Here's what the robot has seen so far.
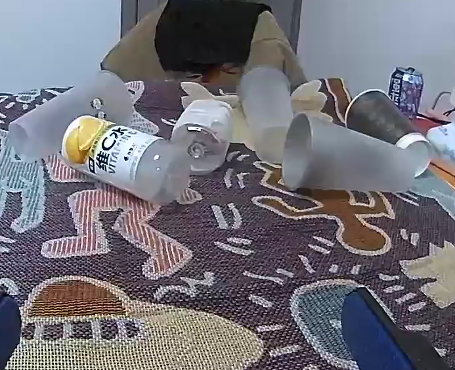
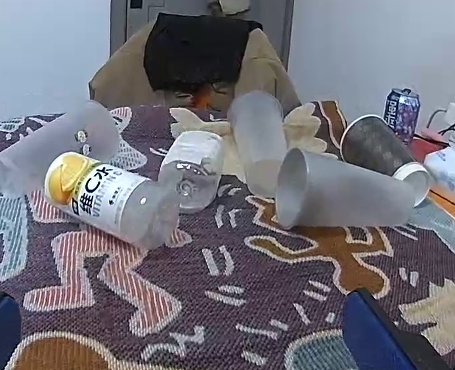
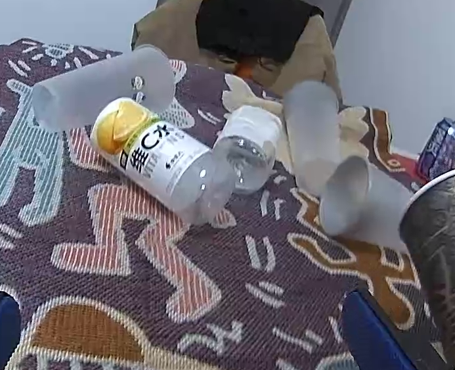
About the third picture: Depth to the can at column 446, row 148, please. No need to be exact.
64 cm.
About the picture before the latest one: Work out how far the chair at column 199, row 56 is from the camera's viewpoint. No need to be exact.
108 cm.
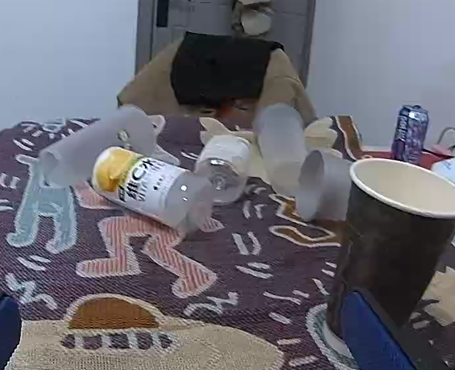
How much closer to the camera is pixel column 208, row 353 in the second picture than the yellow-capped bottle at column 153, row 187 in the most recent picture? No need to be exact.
14 cm.
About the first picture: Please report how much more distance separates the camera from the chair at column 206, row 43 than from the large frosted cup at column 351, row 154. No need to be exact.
67 cm.
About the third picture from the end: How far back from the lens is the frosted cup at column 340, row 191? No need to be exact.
40 cm.
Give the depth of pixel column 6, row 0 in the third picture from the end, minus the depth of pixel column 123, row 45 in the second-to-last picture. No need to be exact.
-30 cm.
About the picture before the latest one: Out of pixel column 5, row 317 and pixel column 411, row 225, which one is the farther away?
Pixel column 411, row 225.
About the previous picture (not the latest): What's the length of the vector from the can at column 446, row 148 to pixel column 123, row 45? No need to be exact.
149 cm.
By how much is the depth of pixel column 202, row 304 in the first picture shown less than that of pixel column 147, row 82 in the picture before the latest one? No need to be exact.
16 cm.
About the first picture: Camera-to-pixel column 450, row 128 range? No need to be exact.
57 cm.
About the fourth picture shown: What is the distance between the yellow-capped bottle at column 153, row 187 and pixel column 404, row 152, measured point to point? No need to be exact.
54 cm.
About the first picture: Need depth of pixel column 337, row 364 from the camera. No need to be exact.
24 cm.
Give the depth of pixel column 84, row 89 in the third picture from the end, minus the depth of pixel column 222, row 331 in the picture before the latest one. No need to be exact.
147 cm.
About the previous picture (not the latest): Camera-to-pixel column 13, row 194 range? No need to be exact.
30 cm.
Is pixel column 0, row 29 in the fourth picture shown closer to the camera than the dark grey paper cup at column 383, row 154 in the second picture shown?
No.
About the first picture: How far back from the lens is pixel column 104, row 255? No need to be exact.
31 cm.
